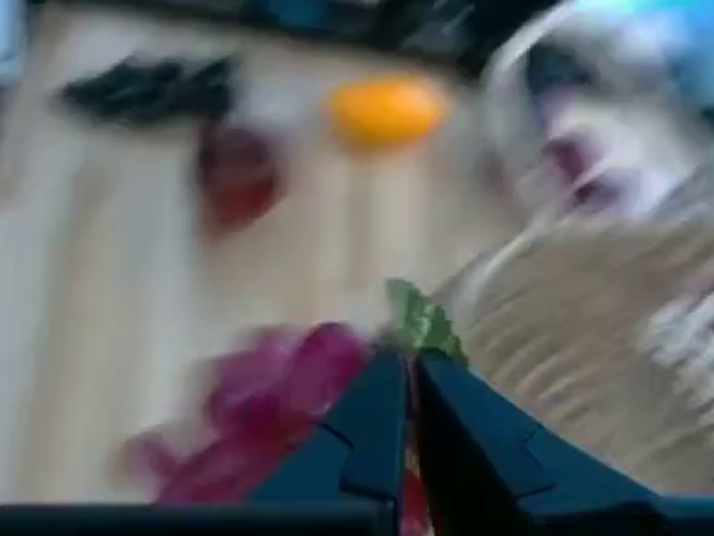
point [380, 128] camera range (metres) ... 0.566
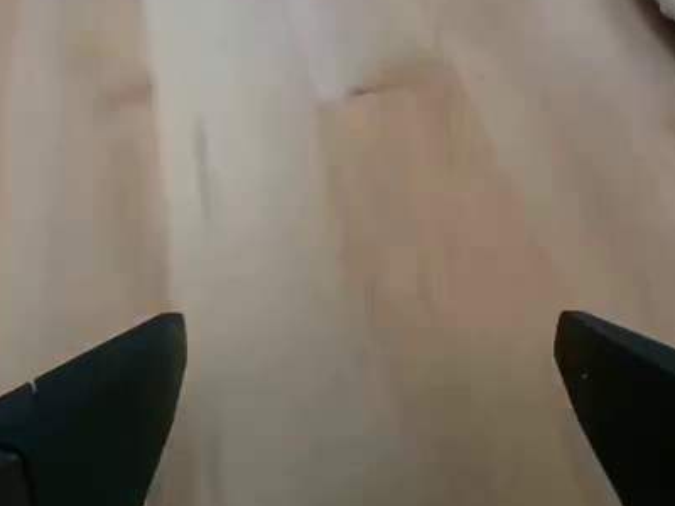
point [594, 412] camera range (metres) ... 0.096
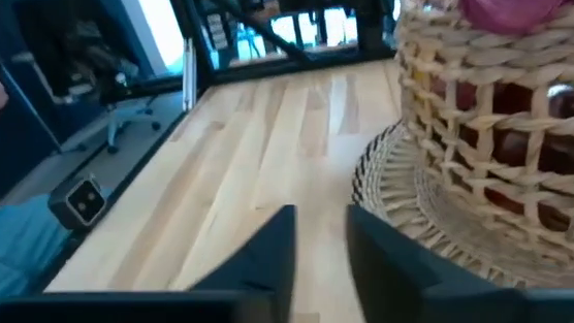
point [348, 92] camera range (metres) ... 0.565
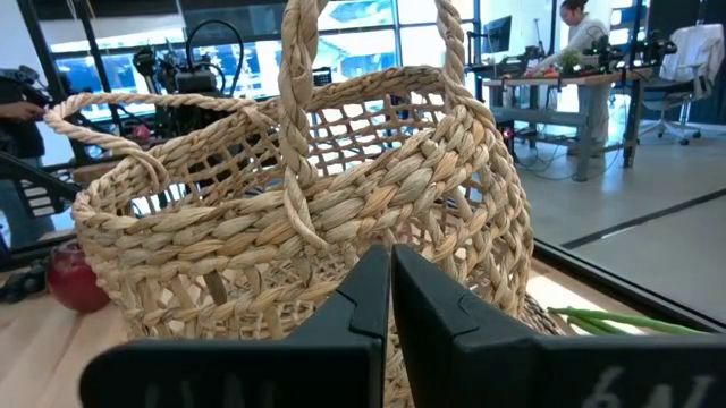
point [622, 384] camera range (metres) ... 0.037
